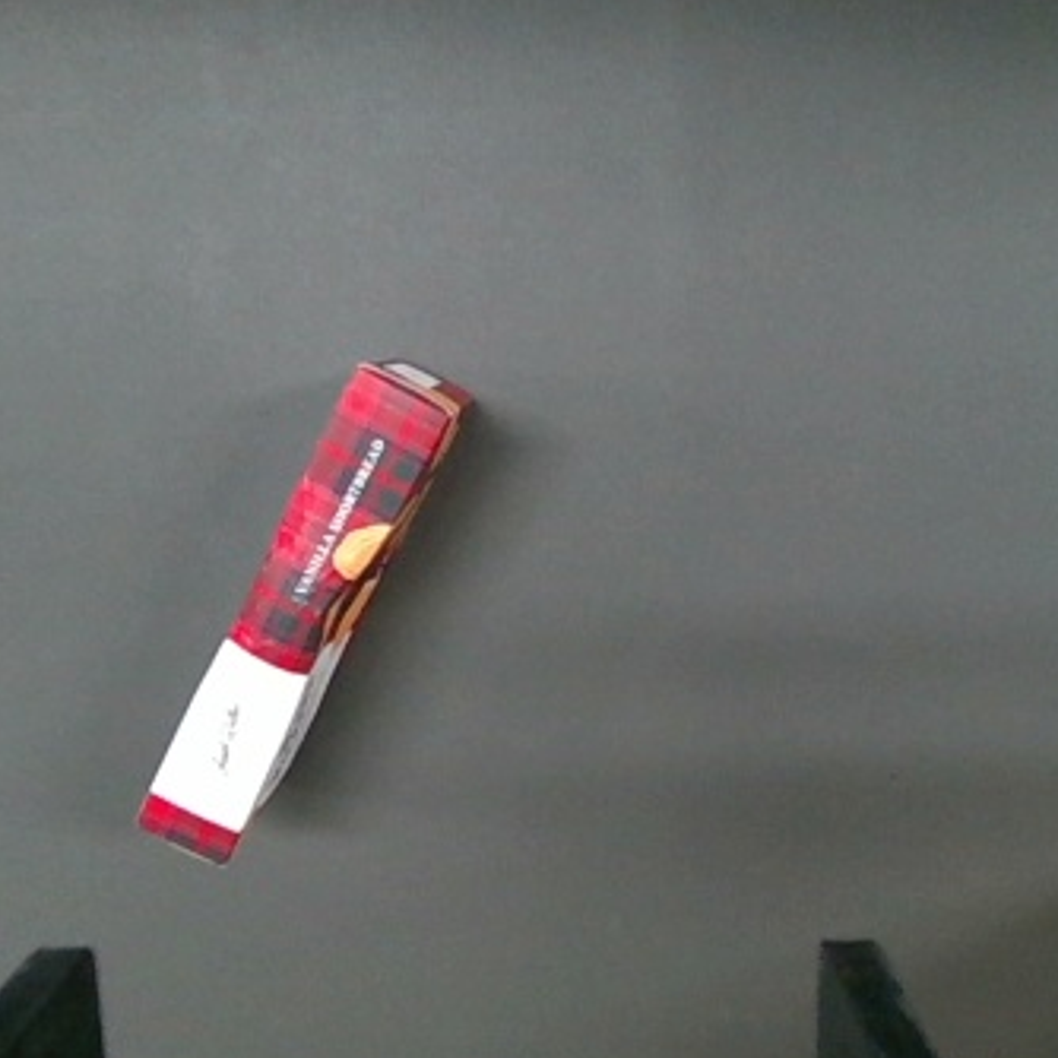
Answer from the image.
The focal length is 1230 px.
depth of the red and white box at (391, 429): 46.8 cm.
